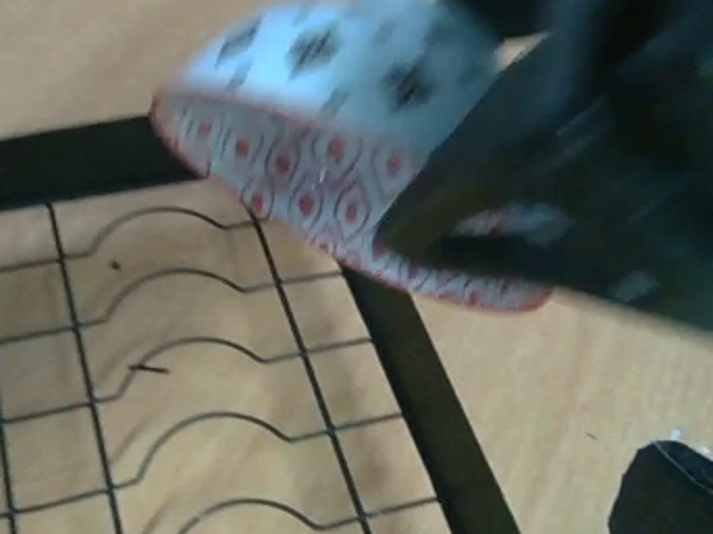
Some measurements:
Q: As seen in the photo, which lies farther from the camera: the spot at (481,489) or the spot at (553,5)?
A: The spot at (481,489).
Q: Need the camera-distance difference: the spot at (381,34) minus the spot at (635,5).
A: About 0.067 m.
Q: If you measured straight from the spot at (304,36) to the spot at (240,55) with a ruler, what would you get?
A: About 0.015 m.
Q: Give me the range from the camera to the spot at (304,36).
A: About 0.182 m.
